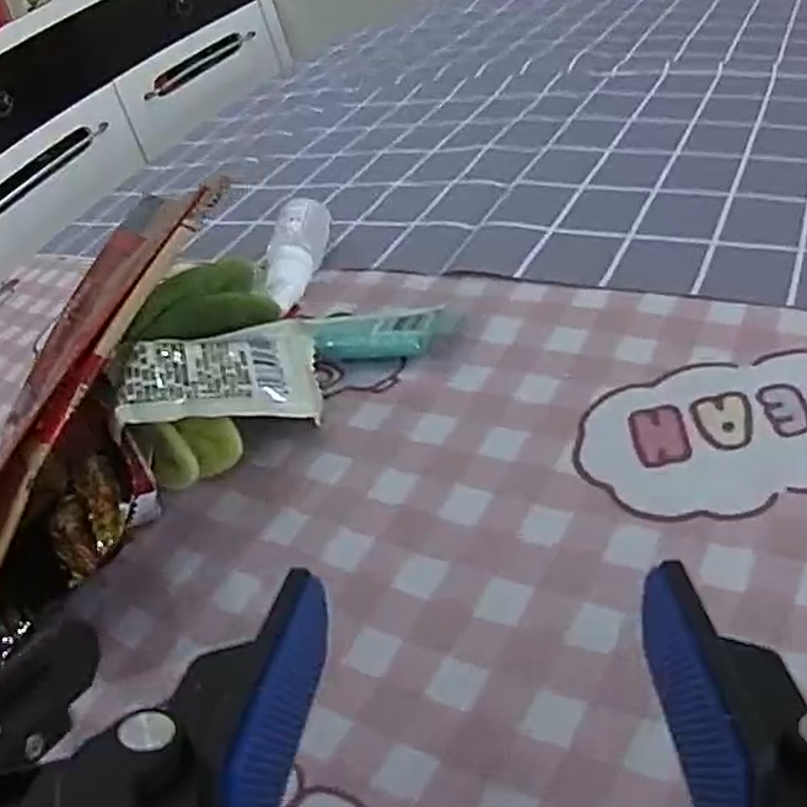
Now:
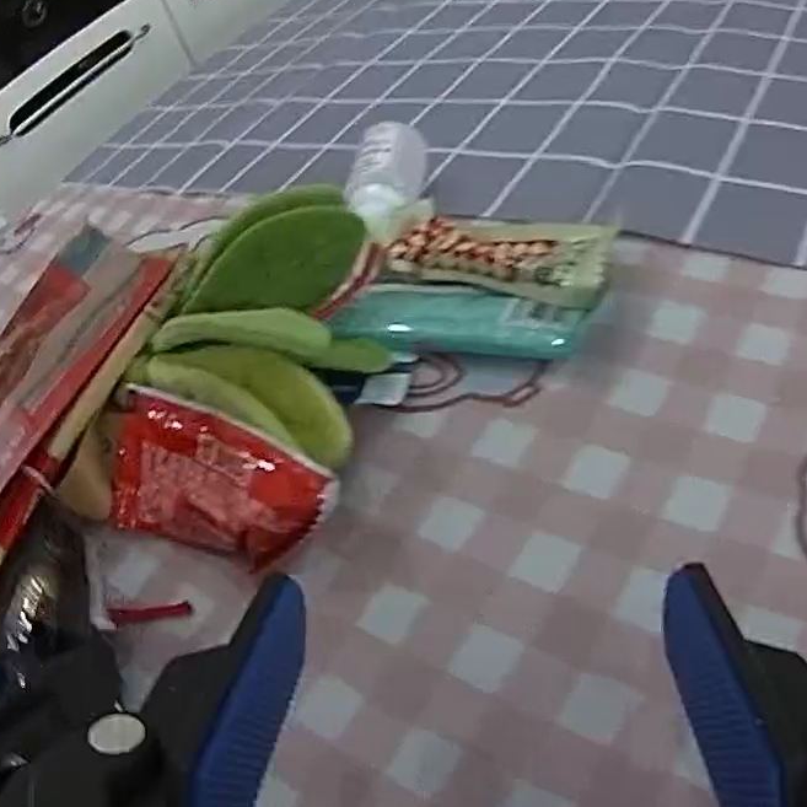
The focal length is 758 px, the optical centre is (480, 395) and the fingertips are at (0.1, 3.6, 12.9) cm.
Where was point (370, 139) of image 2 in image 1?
[287, 211]
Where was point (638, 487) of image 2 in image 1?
[462, 436]
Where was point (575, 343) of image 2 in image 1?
[426, 346]
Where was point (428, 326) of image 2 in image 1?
[322, 340]
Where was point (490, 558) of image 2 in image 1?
[356, 485]
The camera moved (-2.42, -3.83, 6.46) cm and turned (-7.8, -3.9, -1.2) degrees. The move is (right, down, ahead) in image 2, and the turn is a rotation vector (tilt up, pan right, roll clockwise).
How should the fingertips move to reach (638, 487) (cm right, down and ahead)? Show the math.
Match in image 1: (462, 436)
Lens distortion: small
Corrected for the turn = (462, 436) rotated by (7.8, 3.9, 1.2) degrees = (514, 333)
Disparity in y = 333 - 487 = -154 px
Pixels from centre = 333 - 395 = -62 px
Depth = (focal length * move down - pixels from centre * move ahead) / disparity = (758 * (-3.83) - (-62) * 6.46) / (-154) = (-2903.14 - (-400.52)) / (-154) = -2502.62 / (-154) = 16.3 cm
Right of the camera = (x - centre x) * depth / focal length = (638 - 480) * 16.3 / 758 = 3.4 cm
Down from the camera = (y - centre y) * depth / focal length = (487 - 395) * 16.3 / 758 = 2.0 cm
Offset = (right, down, depth) - fingertips = (3.4, 2.0, 16.3) - (0.1, 3.6, 12.9) = (3.3, -1.6, 3.4) cm
Is that point where the fingertips would close? no
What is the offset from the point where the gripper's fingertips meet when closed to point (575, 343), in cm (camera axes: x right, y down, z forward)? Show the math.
Match in image 1: (426, 346)
Lens distortion: small
Corrected for the turn = (426, 346) rotated by (7.8, 3.9, 1.2) degrees = (479, 240)
Disparity in y = 240 - 343 = -103 px
Pixels from centre = 240 - 395 = -155 px
Depth = (focal length * move down - pixels from centre * move ahead) / disparity = (758 * (-3.83) - (-155) * 6.46) / (-103) = (-2903.14 - (-1001.3)) / (-103) = -1901.84 / (-103) = 18.5 cm
Right of the camera = (x - centre x) * depth / focal length = (575 - 480) * 18.5 / 758 = 2.3 cm
Down from the camera = (y - centre y) * depth / focal length = (343 - 395) * 18.5 / 758 = -1.3 cm
Offset = (right, down, depth) - fingertips = (2.3, -1.3, 18.5) - (0.1, 3.6, 12.9) = (2.2, -4.9, 5.6) cm
Is that point where the fingertips would close? no
